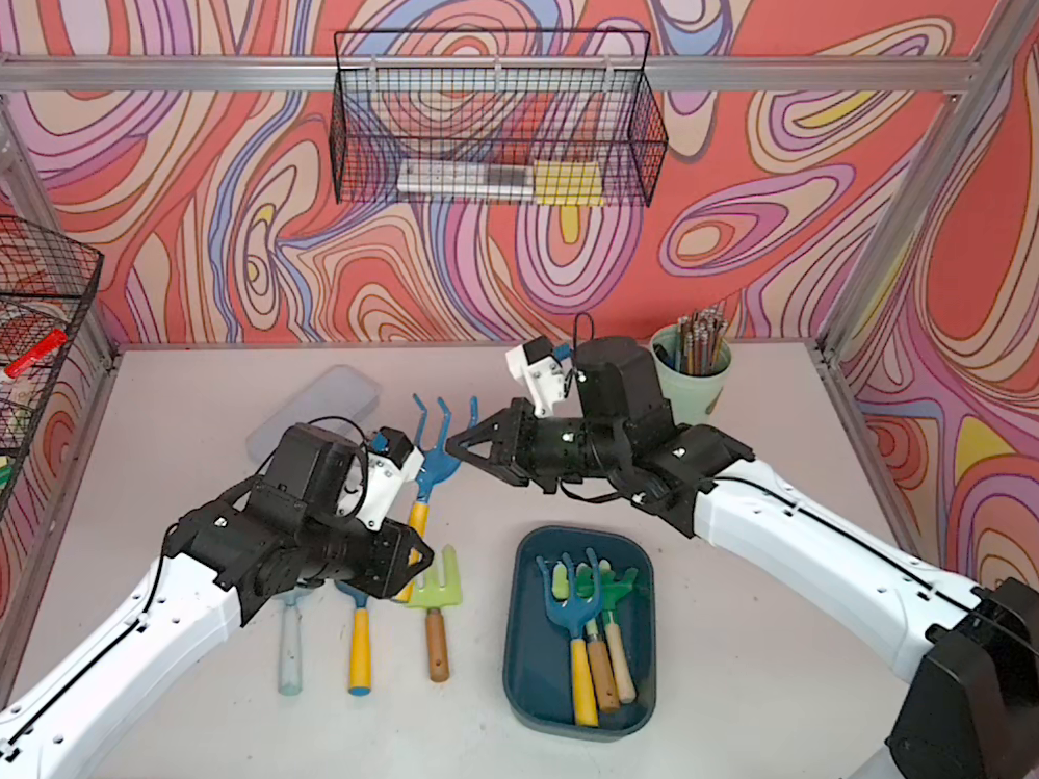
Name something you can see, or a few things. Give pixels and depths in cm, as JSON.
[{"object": "teal storage box", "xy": [538, 673], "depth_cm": 86.9}, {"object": "pencils in cup", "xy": [701, 333], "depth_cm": 99.5}, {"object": "blue tool yellow handle", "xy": [574, 613], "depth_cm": 92.6}, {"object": "yellow eraser in basket", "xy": [581, 176], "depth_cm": 92.7}]
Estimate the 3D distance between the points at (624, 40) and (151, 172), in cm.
63.5
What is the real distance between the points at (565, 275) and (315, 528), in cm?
69.2
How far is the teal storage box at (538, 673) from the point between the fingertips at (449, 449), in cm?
29.2
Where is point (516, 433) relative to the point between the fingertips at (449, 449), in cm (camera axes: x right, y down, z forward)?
5.8, -1.9, -9.3
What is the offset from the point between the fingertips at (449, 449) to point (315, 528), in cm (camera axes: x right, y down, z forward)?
-11.5, 6.0, -14.4
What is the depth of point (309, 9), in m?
0.886
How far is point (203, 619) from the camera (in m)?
0.500
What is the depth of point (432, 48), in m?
0.920
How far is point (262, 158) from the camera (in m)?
1.022
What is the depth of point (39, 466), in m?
1.080
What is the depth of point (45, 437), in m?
1.094
